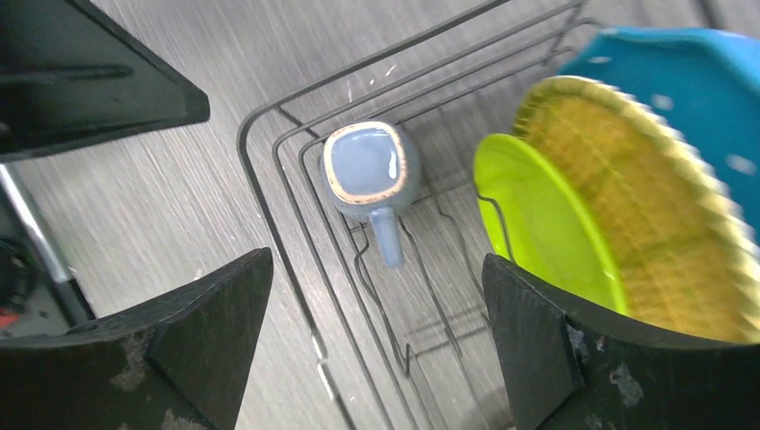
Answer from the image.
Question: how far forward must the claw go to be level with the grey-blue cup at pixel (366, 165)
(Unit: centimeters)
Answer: 6.9 centimeters.

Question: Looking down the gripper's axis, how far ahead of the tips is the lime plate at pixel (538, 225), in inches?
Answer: 2.2 inches.

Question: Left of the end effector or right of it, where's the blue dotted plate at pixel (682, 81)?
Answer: Right.

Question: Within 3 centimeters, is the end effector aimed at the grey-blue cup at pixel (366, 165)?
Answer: Yep.

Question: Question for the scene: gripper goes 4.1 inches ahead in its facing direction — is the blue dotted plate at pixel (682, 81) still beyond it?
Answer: Nope.

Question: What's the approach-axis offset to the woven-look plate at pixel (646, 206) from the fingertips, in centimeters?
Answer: 3.4 centimeters.

